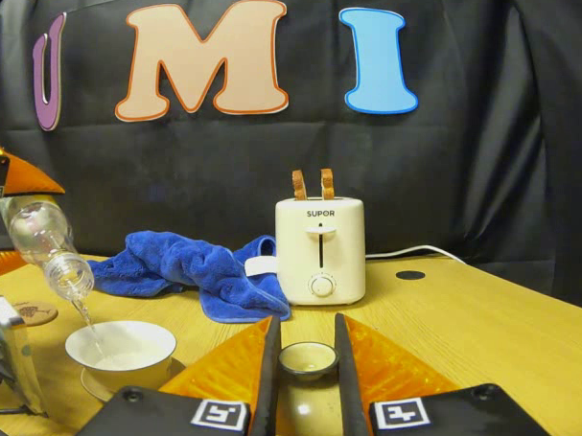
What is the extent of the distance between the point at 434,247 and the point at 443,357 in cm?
44.8

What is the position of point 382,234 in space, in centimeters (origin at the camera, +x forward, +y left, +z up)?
(66.9, -20.3, -4.4)

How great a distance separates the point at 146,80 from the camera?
57.9 cm

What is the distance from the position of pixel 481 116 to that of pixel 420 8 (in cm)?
37.4

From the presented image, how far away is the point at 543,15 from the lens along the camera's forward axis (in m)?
0.403

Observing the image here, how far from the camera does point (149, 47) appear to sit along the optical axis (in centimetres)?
56.1

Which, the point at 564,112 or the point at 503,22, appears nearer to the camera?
the point at 564,112

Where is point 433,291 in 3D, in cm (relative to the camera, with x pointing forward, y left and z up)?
(45.3, -23.0, -14.3)

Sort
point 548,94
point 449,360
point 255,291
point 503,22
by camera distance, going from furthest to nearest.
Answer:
point 503,22, point 548,94, point 255,291, point 449,360

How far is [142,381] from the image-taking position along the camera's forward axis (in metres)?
0.172

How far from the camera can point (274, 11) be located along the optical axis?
0.576 m

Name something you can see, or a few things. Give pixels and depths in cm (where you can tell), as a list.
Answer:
- cup (309, 362): 11.8 cm
- matching saucer (87, 382)

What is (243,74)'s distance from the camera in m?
0.601

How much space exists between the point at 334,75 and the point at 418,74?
0.657 feet

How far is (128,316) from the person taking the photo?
37.9cm

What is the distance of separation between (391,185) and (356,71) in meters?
0.303

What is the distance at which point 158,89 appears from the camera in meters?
0.588
